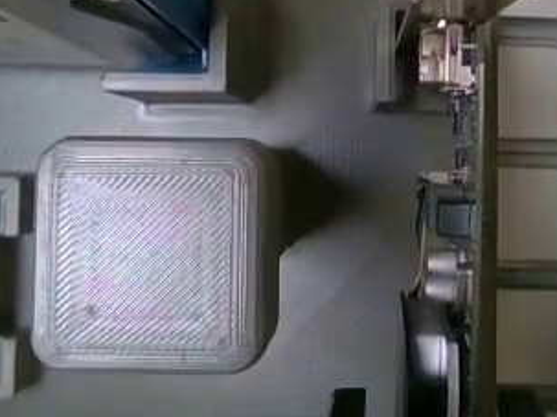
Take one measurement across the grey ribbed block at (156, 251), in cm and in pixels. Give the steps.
Real size ~ 2.7 cm
Endpoints: (153, 370), (160, 140)
Apparent size = sqrt((160 - 153)**2 + (370 - 140)**2) = 230 px
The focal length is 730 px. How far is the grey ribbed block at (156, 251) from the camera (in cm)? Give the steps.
Depth = focal length * real size / apparent size = 730 * 2.7 / 230 = 8.6 cm
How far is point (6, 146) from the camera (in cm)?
22.2
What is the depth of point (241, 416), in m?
0.221
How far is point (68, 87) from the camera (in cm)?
22.3
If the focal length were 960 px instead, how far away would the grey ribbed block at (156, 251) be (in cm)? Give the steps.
Depth = focal length * real size / apparent size = 960 * 2.7 / 230 = 11.3 cm
